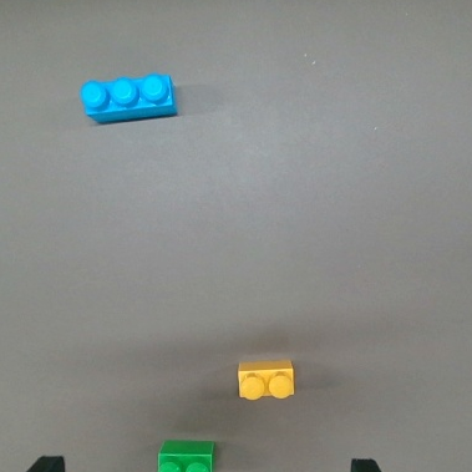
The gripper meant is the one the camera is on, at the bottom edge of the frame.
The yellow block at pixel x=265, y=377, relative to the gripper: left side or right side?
To reach the yellow block at pixel x=265, y=377, the hand has to go right.
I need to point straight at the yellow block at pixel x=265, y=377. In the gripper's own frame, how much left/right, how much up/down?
To center the yellow block at pixel x=265, y=377 on the tool axis, the gripper moves 3.9 centimeters right and 7.7 centimeters down.
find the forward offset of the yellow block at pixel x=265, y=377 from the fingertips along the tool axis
The fingertips would draw level with the yellow block at pixel x=265, y=377 after a forward move of 38.8 centimeters.
